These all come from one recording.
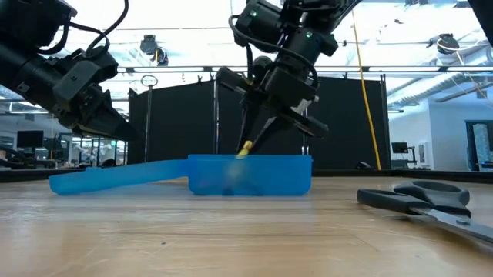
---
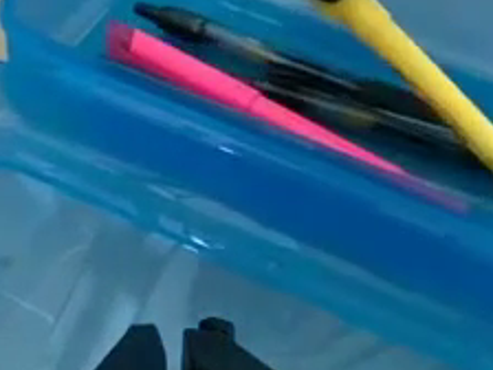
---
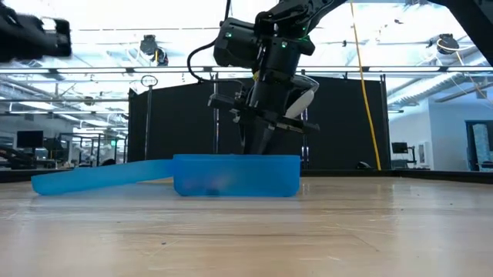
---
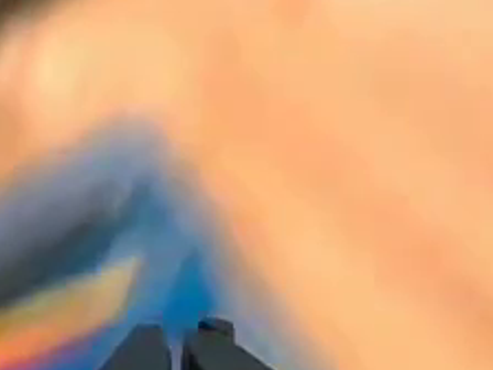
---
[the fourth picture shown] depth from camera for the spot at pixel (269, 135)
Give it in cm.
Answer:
~41.4 centimeters
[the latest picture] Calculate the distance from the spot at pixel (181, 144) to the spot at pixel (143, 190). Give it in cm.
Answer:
~4.1 centimeters
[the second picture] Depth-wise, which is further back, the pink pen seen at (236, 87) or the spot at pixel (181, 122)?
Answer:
the pink pen seen at (236, 87)
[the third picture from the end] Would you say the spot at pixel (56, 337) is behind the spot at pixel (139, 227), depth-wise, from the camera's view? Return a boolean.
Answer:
false
